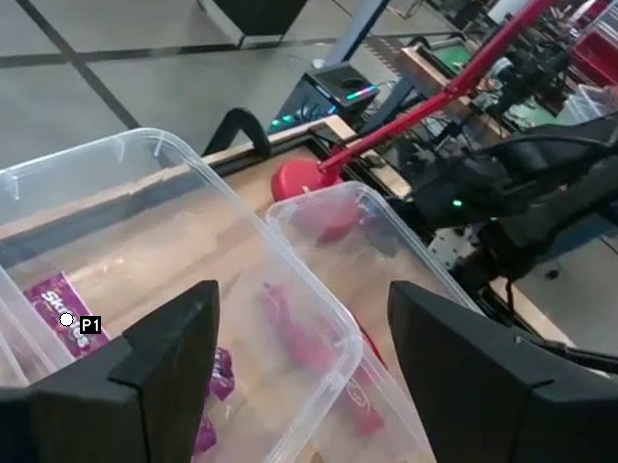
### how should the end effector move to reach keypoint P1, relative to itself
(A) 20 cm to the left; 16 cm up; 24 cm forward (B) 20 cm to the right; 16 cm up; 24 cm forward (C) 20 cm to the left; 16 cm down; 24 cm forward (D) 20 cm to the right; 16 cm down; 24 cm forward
(C) 20 cm to the left; 16 cm down; 24 cm forward

